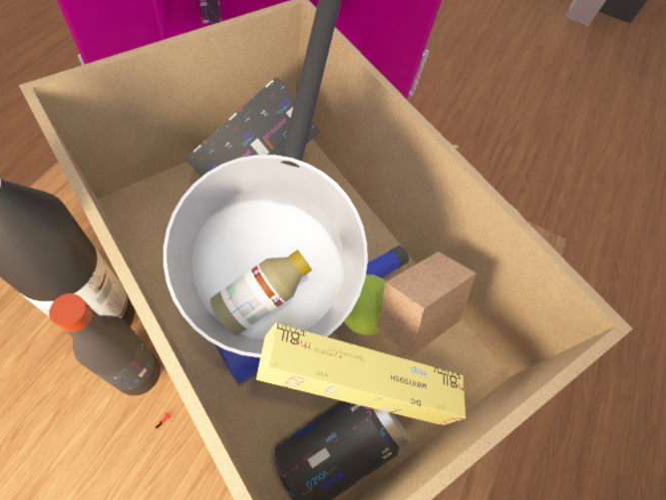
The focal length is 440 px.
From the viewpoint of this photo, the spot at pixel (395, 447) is 470 millimetres away.
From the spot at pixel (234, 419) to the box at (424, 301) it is 295 millimetres.
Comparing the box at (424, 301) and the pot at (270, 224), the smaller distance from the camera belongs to the box.
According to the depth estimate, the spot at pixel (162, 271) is 641 millimetres from the camera.
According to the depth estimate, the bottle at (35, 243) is 379 millimetres from the camera.
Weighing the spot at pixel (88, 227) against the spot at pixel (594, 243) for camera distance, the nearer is the spot at pixel (88, 227).
